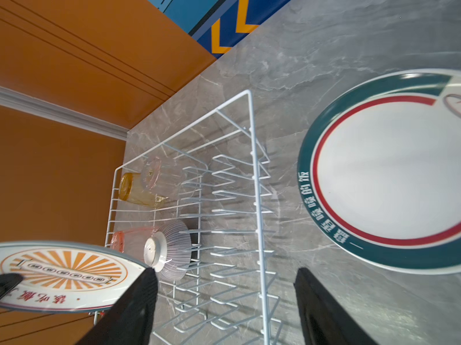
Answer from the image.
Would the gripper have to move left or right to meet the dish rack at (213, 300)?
left

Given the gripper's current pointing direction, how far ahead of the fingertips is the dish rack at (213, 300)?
approx. 0.145 m

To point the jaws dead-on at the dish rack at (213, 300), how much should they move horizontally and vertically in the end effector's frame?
0.025 m to the left, then 0.263 m down

